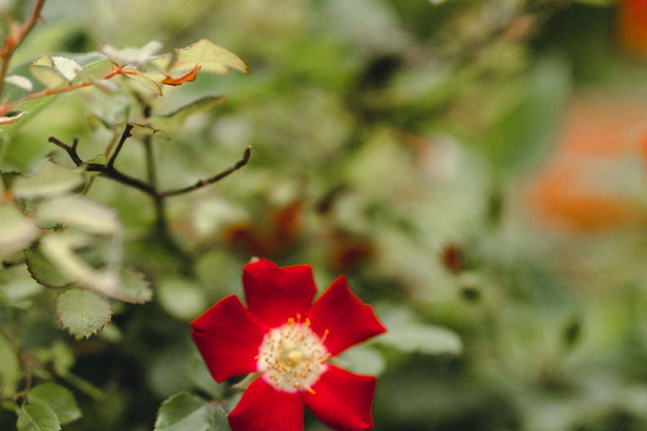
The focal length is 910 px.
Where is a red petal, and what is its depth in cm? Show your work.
Position in the image: (229, 338)
Opposite edges: (224, 299), (232, 377)
Span in the image = sqrt((232 - 224)^2 + (377 - 299)^2) = 78 px
True span: about 1.7 cm
Distance = focal length * true span / span in the image = 910 * 1.7 / 78 = 19.8 cm
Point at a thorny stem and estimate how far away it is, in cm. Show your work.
Position in the image: (140, 182)
Opposite edges: (51, 143), (244, 164)
Span in the image = sqrt((244 - 51)^2 + (164 - 143)^2) = 194 px
True span: about 4.4 cm
Distance = focal length * true span / span in the image = 910 * 4.4 / 194 = 20.6 cm
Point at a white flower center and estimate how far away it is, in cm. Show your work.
Position in the image: (292, 357)
Opposite edges: (283, 391), (301, 320)
Span in the image = sqrt((301 - 283)^2 + (391 - 320)^2) = 73 px
True span: about 1.7 cm
Distance = focal length * true span / span in the image = 910 * 1.7 / 73 = 21.2 cm
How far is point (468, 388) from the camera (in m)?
0.297
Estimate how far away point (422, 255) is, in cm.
31.5
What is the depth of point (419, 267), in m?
0.311
